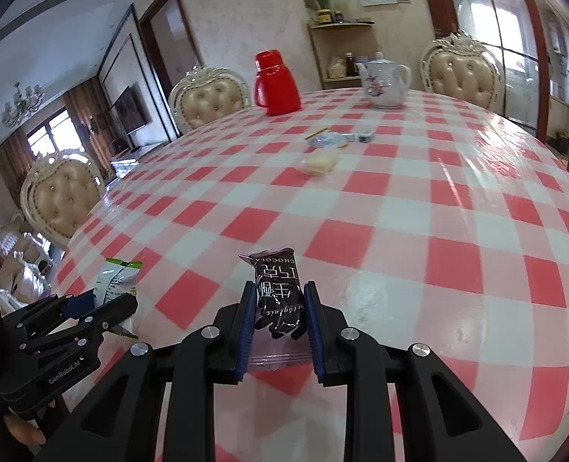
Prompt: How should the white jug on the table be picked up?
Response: Grip it firmly by its handle and keep it upright in case there is liquid inside.

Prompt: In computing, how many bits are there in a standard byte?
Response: A standard byte has eight bits.

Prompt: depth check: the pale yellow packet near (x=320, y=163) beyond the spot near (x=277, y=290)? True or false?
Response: true

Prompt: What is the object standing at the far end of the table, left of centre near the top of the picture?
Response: A red thermos jug

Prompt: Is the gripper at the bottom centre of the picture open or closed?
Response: It is partly open, with its two fingers apart.

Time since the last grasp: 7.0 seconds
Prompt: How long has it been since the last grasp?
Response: It has been 7.0 seconds since the last grasp.

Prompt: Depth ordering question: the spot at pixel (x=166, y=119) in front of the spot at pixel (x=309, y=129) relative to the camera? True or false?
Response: false

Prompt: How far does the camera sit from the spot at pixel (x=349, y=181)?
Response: ~301 mm

